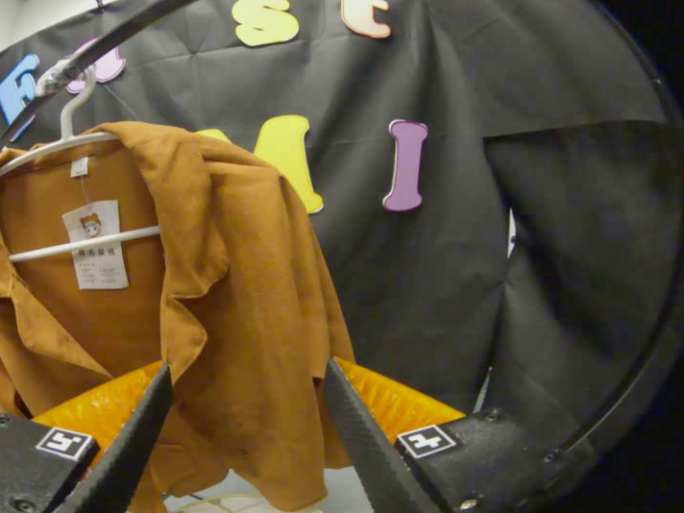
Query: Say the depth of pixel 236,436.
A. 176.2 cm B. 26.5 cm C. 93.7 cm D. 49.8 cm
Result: B
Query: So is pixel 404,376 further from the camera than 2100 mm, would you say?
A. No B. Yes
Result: A
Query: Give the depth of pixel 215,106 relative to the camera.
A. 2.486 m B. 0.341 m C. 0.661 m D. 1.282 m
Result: C
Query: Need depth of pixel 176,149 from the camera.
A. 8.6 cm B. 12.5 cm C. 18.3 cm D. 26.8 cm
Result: C
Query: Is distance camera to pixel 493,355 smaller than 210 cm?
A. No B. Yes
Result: B
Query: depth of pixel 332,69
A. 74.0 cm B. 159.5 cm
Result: A
